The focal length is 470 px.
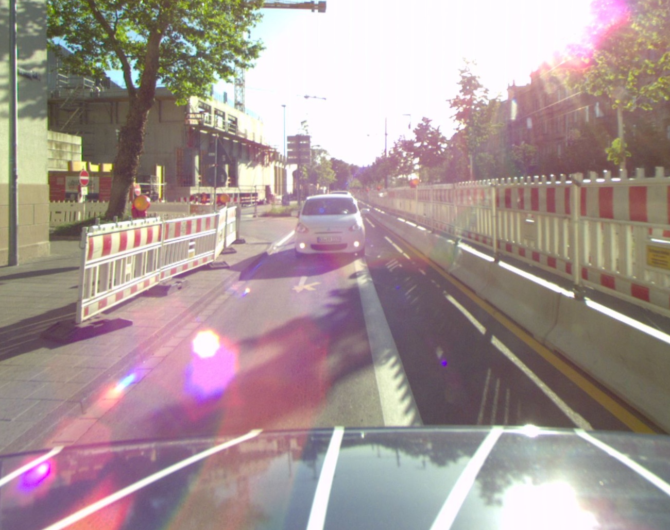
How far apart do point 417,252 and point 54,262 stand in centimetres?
822

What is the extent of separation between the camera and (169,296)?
6.97 meters

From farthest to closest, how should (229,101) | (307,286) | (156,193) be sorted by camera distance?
(229,101)
(156,193)
(307,286)

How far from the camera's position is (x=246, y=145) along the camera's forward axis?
56813mm

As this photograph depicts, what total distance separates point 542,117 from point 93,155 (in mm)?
59301

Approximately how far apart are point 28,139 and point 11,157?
101cm

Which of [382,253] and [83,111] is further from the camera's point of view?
[83,111]

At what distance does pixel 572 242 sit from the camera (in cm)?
417

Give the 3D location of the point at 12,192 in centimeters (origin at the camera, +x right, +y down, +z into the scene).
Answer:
(-601, -138, 868)

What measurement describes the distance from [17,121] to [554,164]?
56.1 m

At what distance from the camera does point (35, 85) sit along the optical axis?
9.40 m

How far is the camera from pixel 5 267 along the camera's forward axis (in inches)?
346

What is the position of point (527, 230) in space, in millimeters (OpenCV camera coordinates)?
(2188, -407, 5320)

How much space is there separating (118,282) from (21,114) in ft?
19.4

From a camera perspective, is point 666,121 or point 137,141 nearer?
point 137,141

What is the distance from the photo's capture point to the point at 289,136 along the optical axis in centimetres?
3435

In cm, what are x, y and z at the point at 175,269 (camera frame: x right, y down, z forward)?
(-257, 4, 767)

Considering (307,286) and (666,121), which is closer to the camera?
(307,286)

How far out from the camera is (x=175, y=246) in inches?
295

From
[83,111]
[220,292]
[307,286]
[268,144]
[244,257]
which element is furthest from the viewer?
[268,144]

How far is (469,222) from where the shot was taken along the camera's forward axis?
7.54 m

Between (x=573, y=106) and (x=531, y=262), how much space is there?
206ft

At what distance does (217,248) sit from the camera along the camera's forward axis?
949cm
